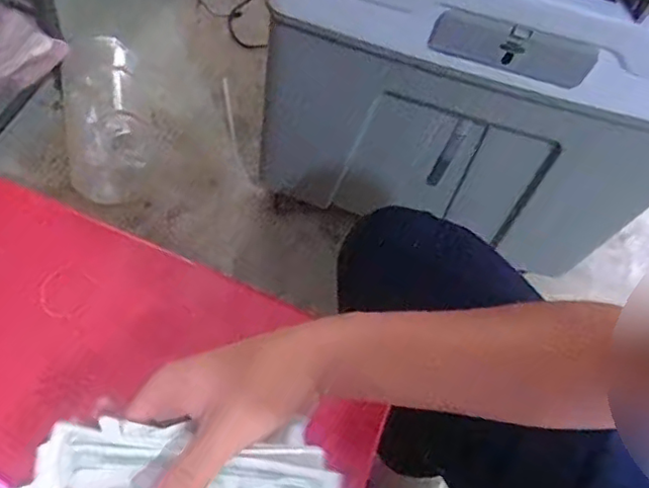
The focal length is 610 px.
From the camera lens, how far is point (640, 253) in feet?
4.205

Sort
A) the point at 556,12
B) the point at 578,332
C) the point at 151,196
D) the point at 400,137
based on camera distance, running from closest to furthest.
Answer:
the point at 578,332 → the point at 556,12 → the point at 400,137 → the point at 151,196

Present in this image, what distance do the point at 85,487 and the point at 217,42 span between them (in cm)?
116.7

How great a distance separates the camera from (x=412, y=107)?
33.53 inches

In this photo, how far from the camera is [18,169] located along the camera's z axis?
1160 mm

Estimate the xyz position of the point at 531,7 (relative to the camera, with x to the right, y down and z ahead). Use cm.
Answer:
(20.9, -24.2, 65.9)

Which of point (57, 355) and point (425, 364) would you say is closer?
point (425, 364)

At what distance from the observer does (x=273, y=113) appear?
947mm

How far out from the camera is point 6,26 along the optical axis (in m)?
1.062

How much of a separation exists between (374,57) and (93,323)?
1.584 feet

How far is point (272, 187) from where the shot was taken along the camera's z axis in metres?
1.139

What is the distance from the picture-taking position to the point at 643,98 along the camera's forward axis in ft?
2.428

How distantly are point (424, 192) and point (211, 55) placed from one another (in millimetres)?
599

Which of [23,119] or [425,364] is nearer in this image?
[425,364]

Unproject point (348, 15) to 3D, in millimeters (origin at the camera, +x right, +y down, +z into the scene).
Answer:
(26, -267, 726)

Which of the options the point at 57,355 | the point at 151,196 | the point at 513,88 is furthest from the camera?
the point at 151,196

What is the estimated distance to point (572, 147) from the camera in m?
0.851

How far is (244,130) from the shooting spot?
1167mm

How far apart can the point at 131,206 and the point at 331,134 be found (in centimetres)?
40.9

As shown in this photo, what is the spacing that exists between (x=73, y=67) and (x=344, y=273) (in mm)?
844

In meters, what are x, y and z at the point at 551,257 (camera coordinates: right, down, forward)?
(0.382, 0.023, 1.109)

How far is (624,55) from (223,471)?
1.991 ft

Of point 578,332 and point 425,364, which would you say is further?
point 578,332
